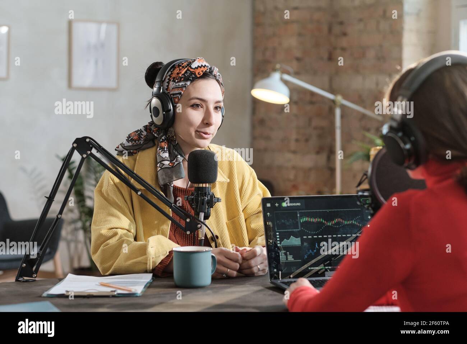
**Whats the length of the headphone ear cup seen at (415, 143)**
~0.08 metres

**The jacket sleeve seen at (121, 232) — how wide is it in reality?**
~0.19 metres

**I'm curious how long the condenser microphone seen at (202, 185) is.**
~0.23 metres

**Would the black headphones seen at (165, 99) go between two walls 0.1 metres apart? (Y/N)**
N

